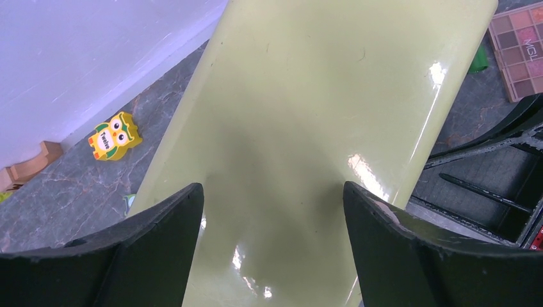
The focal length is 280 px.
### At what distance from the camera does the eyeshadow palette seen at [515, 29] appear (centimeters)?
roughly 30.2 centimeters

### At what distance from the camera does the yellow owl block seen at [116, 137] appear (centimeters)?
roughly 38.8 centimeters

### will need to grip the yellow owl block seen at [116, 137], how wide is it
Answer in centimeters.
roughly 7.0 centimeters

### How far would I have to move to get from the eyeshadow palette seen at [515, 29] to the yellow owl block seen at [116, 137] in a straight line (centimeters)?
roughly 51.0 centimeters

